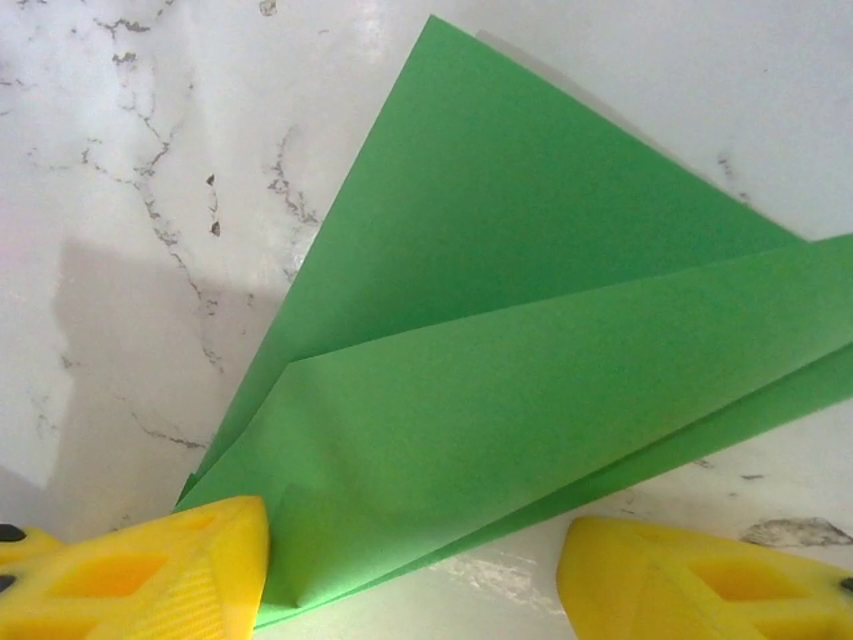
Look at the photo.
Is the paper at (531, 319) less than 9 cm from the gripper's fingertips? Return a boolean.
true
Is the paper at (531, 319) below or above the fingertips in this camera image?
above
